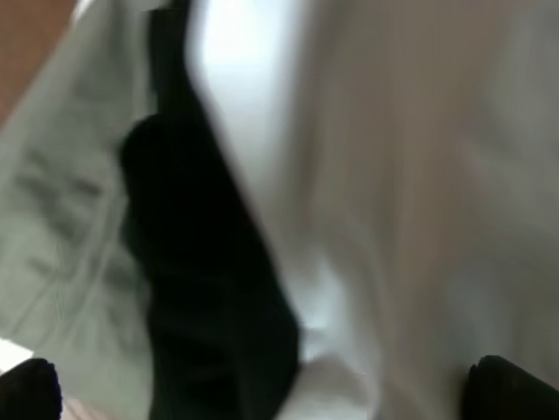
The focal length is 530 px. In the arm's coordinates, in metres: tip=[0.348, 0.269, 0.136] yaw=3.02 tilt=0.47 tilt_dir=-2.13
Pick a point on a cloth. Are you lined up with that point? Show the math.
Cloth: at (220, 320)
Spot straight below the gripper: (231, 326)
Error right in the image ≈ -0.002 m
Error up in the image ≈ 0.001 m
Image right, in the arm's axes = (cos(yaw), sin(yaw)) = (cos(3.02), sin(3.02)) = (-0.993, 0.121)
Image up, in the arm's axes = (-sin(yaw), cos(yaw)) = (-0.121, -0.993)
Move = error right × image right + error up × image up = -0.002 × (-0.993, 0.121) + 0.001 × (-0.121, -0.993) = (0.002, -0.001) m
New position = tip + move = (0.348, 0.269) + (0.002, -0.001) = (0.350, 0.268) m
Distance to move = √(0.002² + (-0.001)²) = 0.002 m
Lined up (within 0.02 m)? 0.002 < 0.02, so yes
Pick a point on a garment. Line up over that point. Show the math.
Garment: at (29, 278)
Spot straight below the gripper: (231, 326)
Error right in the image ≈ -0.057 m
Error up in the image ≈ 0.005 m
Image right, in the arm's axes = (cos(yaw), sin(yaw)) = (cos(3.02), sin(3.02)) = (-0.993, 0.121)
Image up, in the arm's axes = (-sin(yaw), cos(yaw)) = (-0.121, -0.993)
Move = error right × image right + error up × image up = -0.057 × (-0.993, 0.121) + 0.005 × (-0.121, -0.993) = (0.056, -0.012) m
New position = tip + move = (0.348, 0.269) + (0.056, -0.012) = (0.404, 0.257) m
Distance to move = √(0.056² + (-0.012)²) = 0.057 m
Lined up before the move (within 0.02 m)? 0.057 ≥ 0.02, so no
